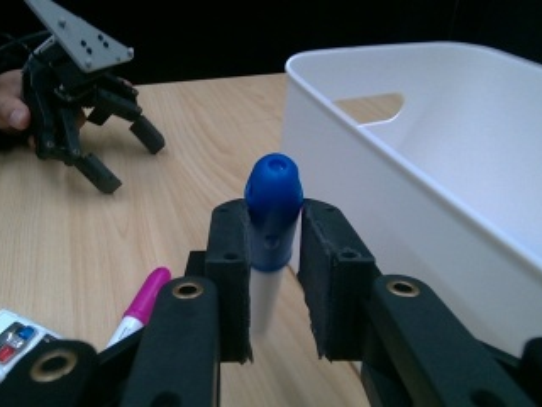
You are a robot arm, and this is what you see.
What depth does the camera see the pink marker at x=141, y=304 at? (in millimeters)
234 millimeters
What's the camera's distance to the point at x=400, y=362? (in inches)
2.4 inches
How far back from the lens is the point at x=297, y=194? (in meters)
0.109 meters
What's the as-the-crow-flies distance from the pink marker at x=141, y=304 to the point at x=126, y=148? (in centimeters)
22.5 centimeters
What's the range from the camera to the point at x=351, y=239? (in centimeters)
8.5 centimeters
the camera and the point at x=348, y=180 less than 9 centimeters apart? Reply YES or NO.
NO
